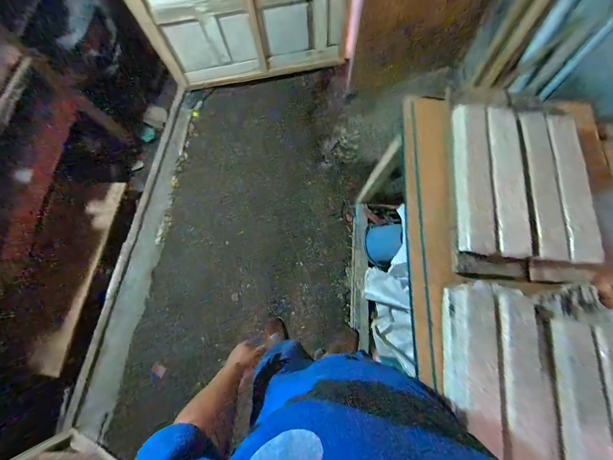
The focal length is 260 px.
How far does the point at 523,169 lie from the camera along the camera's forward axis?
24.92 inches

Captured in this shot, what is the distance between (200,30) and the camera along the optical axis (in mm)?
1493

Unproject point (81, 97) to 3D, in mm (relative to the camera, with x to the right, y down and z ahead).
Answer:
(-1136, -671, 1326)

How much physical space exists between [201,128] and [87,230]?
909 millimetres

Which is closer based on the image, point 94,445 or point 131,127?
point 94,445

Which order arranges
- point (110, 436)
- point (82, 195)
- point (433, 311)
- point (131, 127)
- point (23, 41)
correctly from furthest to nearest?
1. point (131, 127)
2. point (82, 195)
3. point (110, 436)
4. point (23, 41)
5. point (433, 311)

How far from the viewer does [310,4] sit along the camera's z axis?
4.839 ft

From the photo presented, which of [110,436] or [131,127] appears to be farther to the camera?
[131,127]

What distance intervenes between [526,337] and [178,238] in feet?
5.417

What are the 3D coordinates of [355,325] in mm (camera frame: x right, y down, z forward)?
(244, 475, 1303)

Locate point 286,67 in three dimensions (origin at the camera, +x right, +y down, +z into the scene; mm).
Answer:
(-132, -1081, 1742)

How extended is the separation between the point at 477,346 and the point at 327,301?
0.903 m

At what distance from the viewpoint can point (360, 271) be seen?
4.431 feet

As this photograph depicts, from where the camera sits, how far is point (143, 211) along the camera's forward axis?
1605 mm

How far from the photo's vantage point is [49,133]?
1.213 m

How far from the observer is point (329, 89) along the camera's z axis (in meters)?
1.834

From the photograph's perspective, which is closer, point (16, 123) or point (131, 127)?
point (16, 123)

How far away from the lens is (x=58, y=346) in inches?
45.42

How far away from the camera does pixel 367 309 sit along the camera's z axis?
130.0 cm

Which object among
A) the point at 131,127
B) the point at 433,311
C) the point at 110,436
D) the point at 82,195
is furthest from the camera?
the point at 131,127

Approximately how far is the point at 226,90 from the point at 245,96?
13.1 cm

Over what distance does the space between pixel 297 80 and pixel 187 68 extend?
0.688 m

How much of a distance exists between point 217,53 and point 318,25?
621 millimetres
